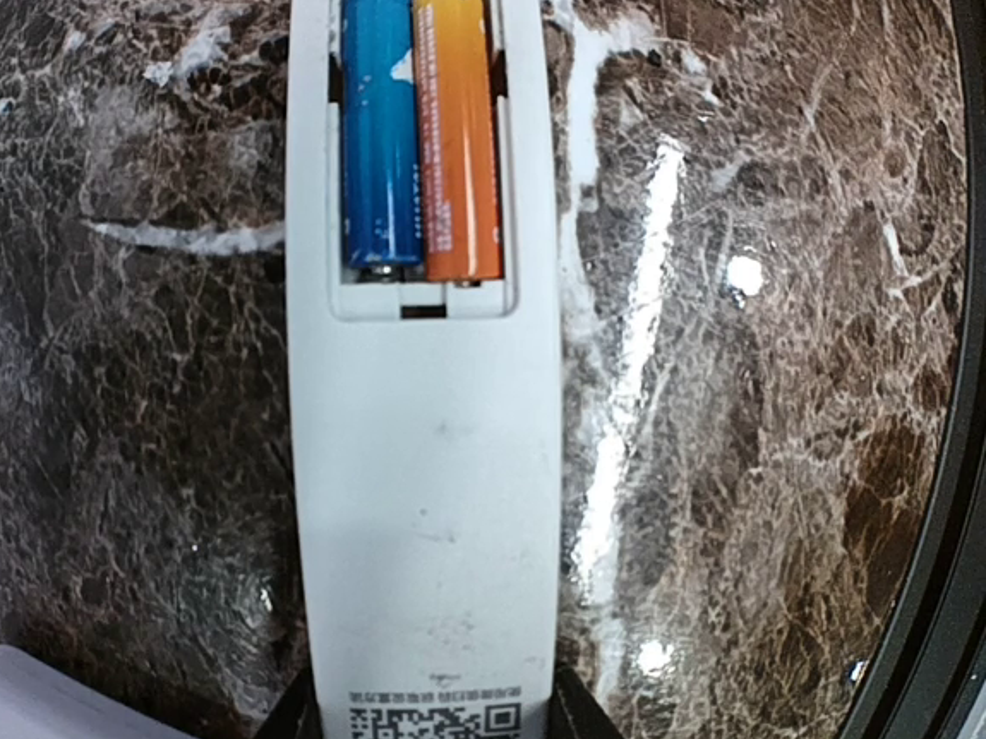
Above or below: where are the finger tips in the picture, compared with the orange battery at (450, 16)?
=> In the picture, the finger tips are below the orange battery at (450, 16).
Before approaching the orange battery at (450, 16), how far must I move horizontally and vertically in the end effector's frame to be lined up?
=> It's 0.1 cm right and 10.4 cm up in the gripper's frame.
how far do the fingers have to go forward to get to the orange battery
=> 2.0 cm from the fingertips.
